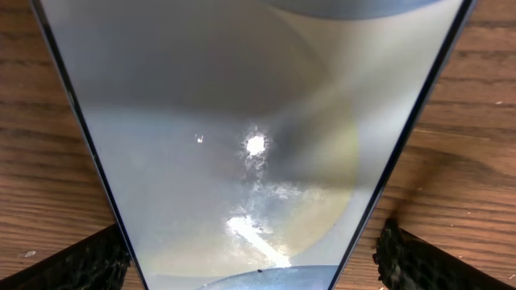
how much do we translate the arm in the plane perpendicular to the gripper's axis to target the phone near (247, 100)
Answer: 2 mm to the left and 55 mm up
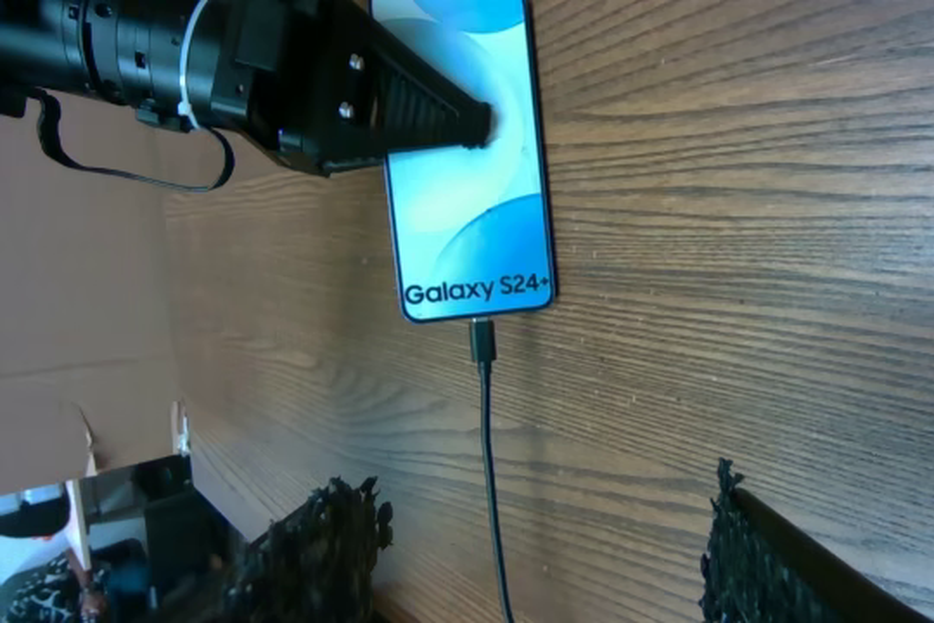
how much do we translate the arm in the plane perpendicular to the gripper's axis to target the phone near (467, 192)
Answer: 41 mm to the left and 8 mm up
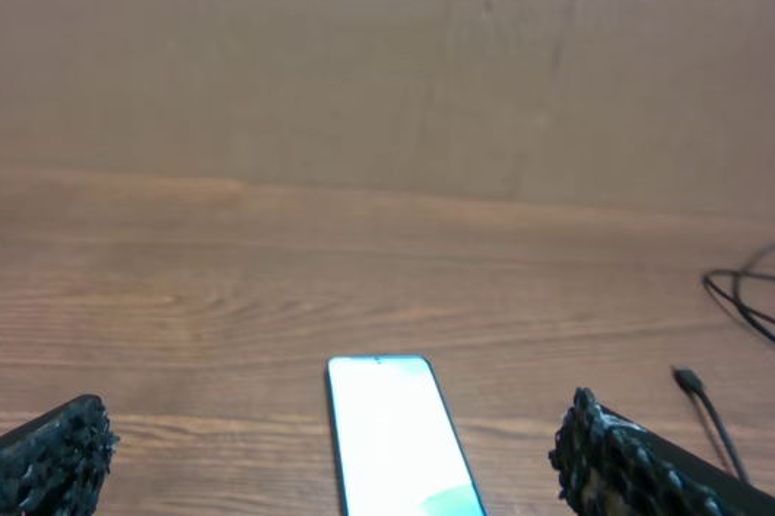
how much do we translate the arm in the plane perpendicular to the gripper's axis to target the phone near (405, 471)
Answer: 36 mm to the right and 156 mm down
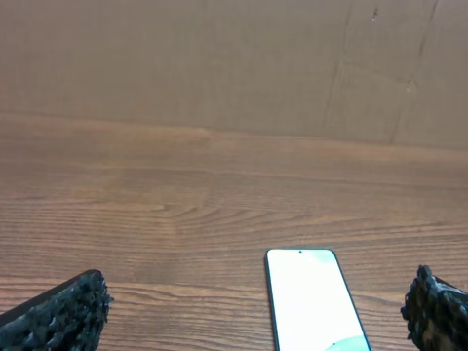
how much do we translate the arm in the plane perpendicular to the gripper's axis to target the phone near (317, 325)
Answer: 46 mm to the right and 157 mm down
